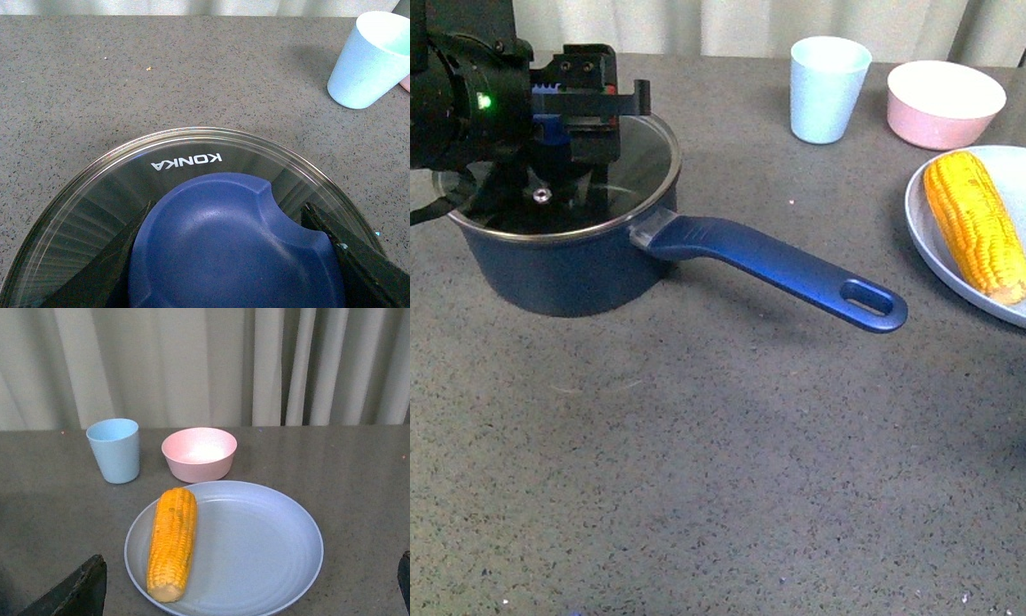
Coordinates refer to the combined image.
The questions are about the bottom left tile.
[request] Let's figure out how wide the corn at column 173, row 542 is.
[reply] It's about 4.6cm across.
[request] please estimate depth for the plate at column 266, row 550
[reply] The camera is 42.0cm from the plate at column 266, row 550.
[request] What is the depth value of the corn at column 173, row 542?
[reply] 37.2cm.
[request] Compute the norm of the vector from the corn at column 173, row 542 to the plate at column 266, row 550.
[reply] I'd say 11.6cm.
